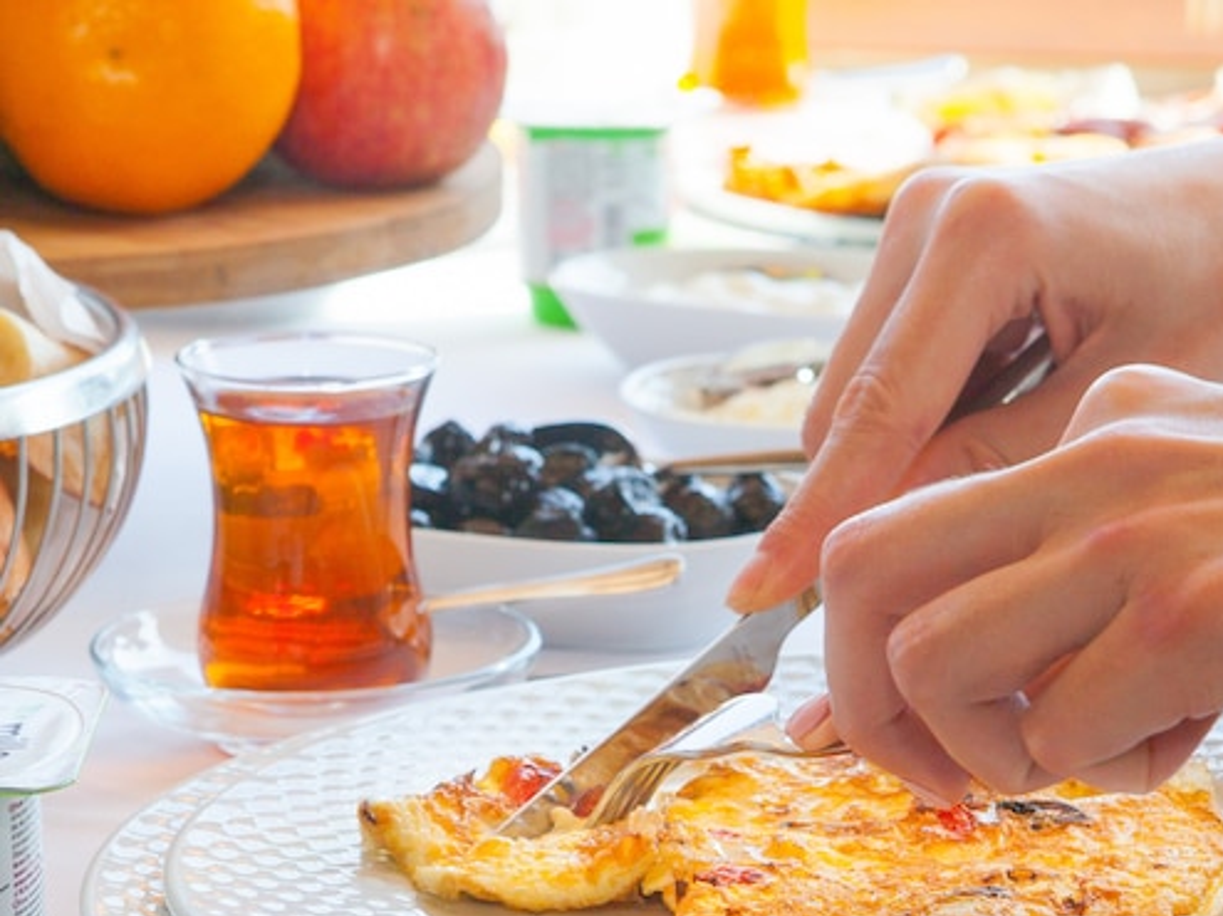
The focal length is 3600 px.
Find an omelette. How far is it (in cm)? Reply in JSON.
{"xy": [842, 887], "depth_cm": 71.0}
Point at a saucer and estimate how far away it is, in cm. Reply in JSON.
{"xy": [285, 714], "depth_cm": 82.4}
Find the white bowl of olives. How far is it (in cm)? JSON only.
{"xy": [585, 531], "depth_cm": 89.2}
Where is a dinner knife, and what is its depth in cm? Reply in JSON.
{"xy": [674, 706], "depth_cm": 76.4}
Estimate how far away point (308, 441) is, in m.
0.830
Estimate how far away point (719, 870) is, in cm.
71.0
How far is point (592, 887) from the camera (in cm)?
71.0
